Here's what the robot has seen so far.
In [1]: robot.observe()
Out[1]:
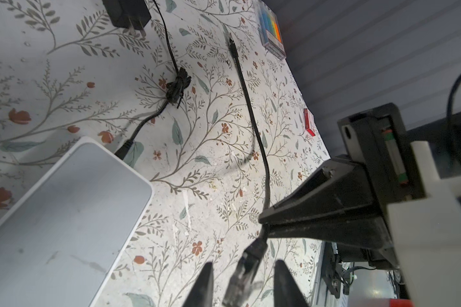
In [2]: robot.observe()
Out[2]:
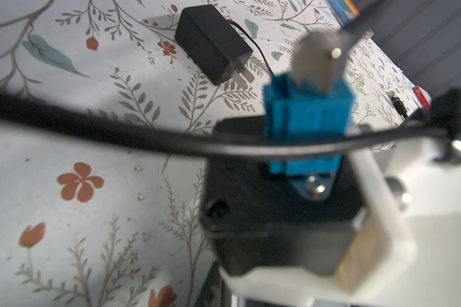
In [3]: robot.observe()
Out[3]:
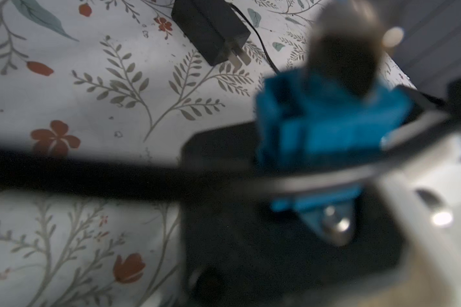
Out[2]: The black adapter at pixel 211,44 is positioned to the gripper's left.
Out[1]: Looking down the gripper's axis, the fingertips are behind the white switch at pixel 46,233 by 1.4 inches.
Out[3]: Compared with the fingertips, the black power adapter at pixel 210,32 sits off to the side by 0.8 inches to the left.
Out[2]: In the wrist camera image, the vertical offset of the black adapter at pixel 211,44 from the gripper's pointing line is 3.1 inches up.
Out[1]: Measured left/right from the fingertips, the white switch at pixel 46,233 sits 4.6 inches to the left.
